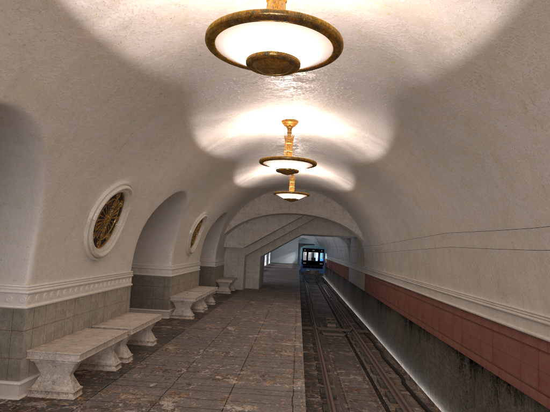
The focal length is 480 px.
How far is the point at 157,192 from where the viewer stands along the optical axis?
336 inches

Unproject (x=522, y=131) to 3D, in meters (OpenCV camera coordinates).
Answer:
(2.27, -0.68, 4.37)

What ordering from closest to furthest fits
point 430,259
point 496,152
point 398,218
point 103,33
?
point 103,33, point 496,152, point 430,259, point 398,218

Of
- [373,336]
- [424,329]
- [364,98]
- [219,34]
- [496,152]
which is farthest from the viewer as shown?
[373,336]

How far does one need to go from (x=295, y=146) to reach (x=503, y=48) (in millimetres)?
6869

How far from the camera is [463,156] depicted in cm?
583

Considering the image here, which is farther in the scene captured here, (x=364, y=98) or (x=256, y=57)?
(x=364, y=98)

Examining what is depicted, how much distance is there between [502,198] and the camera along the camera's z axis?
5.46m

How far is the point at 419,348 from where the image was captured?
10.3m

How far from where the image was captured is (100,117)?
521 cm

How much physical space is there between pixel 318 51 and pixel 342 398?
7.91 m

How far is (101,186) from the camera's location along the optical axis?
6372 mm

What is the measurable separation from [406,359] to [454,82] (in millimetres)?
8437

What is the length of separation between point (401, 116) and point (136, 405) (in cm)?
476

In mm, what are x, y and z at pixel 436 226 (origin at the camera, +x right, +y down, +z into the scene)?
(2816, 351, 8310)

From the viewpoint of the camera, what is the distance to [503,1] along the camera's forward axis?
3.30 meters

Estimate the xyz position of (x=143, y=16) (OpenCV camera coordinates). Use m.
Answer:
(-1.14, -1.63, 4.10)

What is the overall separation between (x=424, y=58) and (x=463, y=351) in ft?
15.9

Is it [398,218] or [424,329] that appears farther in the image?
[398,218]

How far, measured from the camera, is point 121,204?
7.25 meters

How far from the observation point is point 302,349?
27.9ft

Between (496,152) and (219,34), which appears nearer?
(219,34)

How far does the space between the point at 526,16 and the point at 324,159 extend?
804 centimetres
